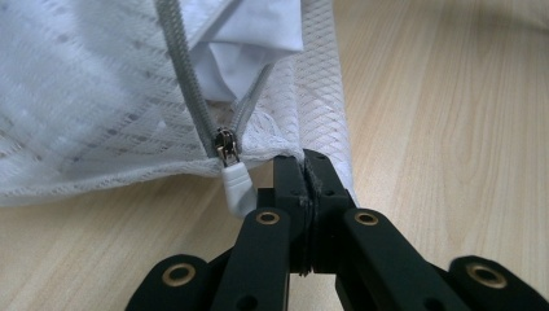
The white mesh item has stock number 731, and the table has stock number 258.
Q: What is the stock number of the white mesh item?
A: Stock number 731.
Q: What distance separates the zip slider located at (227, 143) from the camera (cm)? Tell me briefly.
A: Somewhere near 8.0 centimeters.
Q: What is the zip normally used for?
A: Opening and closing the fabric item.
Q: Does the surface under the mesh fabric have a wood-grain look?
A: Yes, it does.
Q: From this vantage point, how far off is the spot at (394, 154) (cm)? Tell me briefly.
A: About 15.6 centimeters.
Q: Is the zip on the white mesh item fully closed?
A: No, the zip is open.
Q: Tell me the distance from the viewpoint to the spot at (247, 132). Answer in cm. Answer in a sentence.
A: The camera is 8.8 centimeters from the spot at (247, 132).
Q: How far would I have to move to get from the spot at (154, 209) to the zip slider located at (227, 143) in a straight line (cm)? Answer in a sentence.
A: I get 6.0 centimeters.
